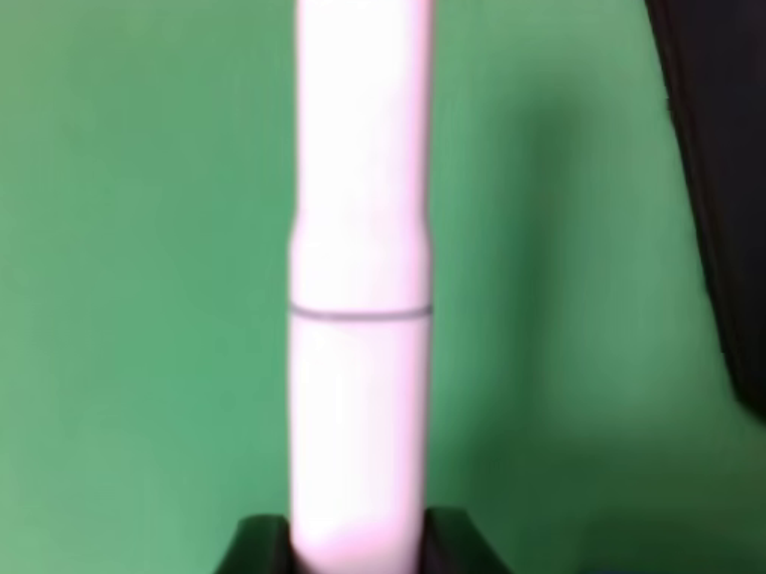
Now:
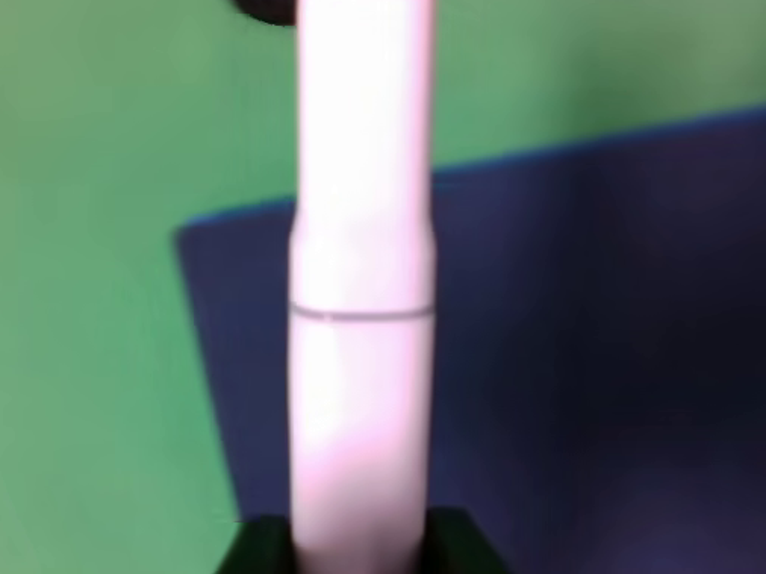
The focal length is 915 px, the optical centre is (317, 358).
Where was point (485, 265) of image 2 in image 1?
out of view
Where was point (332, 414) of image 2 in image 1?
moved
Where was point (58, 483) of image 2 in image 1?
out of view
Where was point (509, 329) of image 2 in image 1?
out of view
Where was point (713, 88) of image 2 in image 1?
out of view
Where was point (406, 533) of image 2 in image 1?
moved
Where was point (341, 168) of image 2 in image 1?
moved
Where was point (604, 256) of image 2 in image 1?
out of view
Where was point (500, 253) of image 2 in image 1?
out of view
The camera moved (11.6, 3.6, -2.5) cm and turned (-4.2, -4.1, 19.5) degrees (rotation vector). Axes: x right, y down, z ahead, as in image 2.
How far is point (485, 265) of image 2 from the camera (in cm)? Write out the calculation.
Match in image 1: out of view, so can't triangulate
Depth ~ 22.2 cm
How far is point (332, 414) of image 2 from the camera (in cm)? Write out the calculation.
Match in image 1: it moved, so can't triangulate
Depth ~ 9.9 cm
